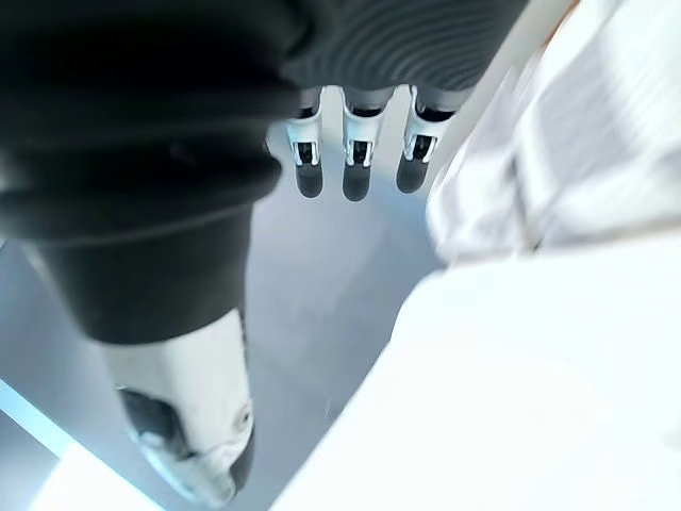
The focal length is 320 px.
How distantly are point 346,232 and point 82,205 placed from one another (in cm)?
99.0

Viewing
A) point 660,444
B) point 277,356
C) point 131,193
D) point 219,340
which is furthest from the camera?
point 277,356

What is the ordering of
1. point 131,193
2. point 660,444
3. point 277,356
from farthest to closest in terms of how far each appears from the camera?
point 277,356 → point 660,444 → point 131,193

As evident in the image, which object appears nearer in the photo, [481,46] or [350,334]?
[481,46]

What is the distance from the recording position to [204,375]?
0.222 ft

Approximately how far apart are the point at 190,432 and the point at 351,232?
3.187 ft

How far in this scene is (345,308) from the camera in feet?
3.382

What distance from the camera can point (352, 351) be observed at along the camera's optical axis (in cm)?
103.2

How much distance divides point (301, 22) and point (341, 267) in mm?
981

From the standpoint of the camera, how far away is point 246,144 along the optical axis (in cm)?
5.4

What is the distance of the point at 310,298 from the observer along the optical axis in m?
1.026

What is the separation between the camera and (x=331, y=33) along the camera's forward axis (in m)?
0.054

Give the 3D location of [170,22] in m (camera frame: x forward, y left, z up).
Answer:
(0.039, 0.020, 0.030)

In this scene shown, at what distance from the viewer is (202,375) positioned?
6.7 centimetres

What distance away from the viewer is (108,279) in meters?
0.053

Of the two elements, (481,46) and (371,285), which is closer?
(481,46)

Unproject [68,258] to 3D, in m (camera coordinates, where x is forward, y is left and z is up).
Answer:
(0.050, 0.041, 0.002)

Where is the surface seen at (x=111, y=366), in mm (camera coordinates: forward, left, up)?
(64, 44, -20)

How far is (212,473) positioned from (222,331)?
40 mm

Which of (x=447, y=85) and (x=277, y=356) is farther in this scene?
(x=277, y=356)

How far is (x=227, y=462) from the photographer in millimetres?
80

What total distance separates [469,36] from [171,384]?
9.0cm
